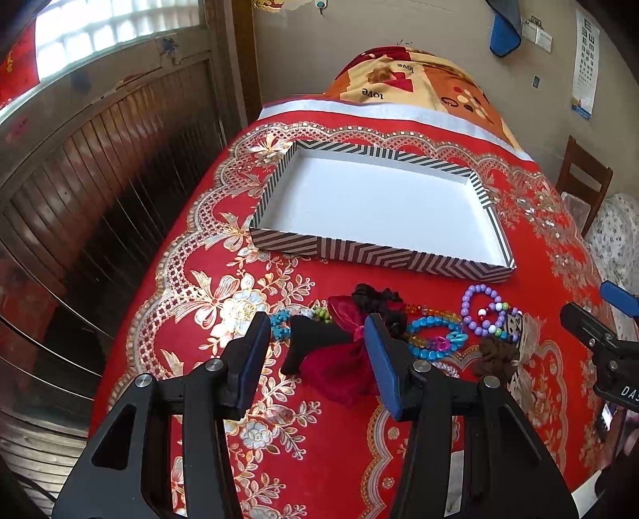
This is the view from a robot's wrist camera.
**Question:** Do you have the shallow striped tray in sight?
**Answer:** yes

